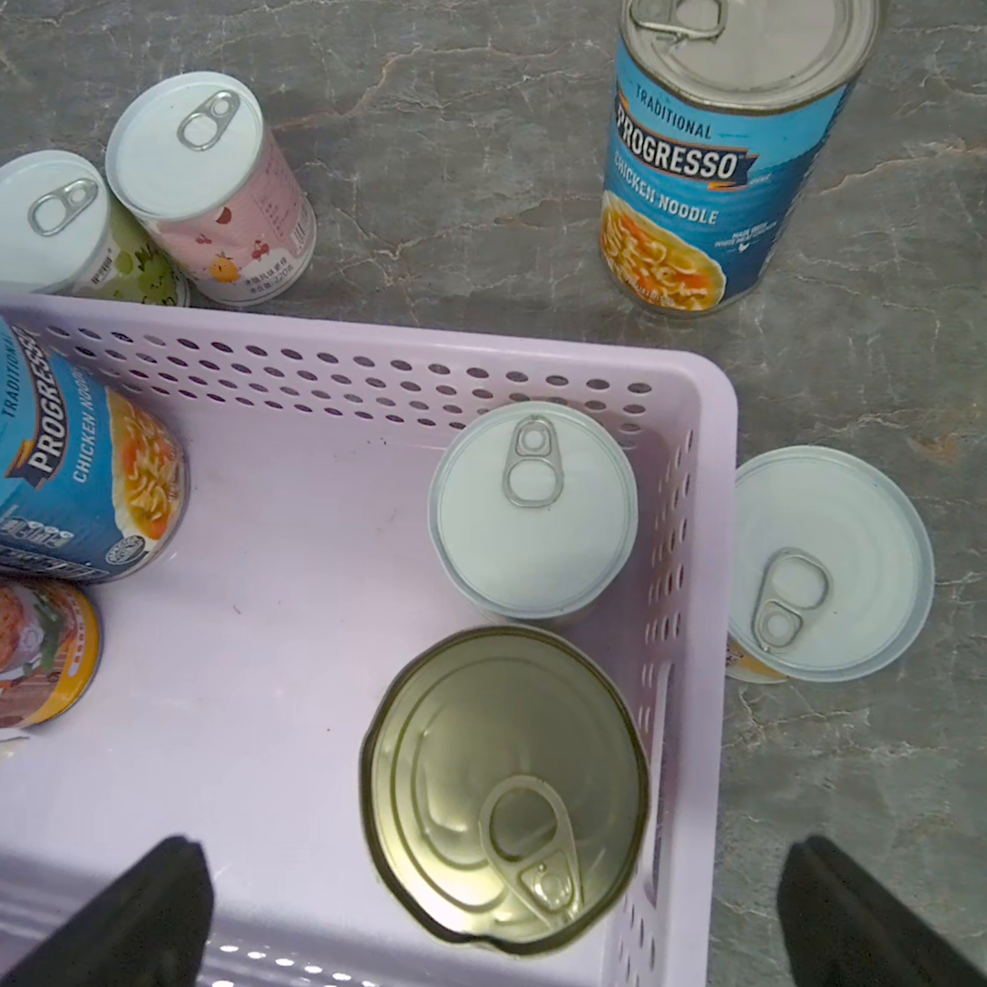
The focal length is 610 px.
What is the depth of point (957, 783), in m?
0.240
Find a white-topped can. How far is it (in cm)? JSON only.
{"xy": [534, 508], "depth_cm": 21.5}
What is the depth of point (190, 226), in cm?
27.1
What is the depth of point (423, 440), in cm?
28.6
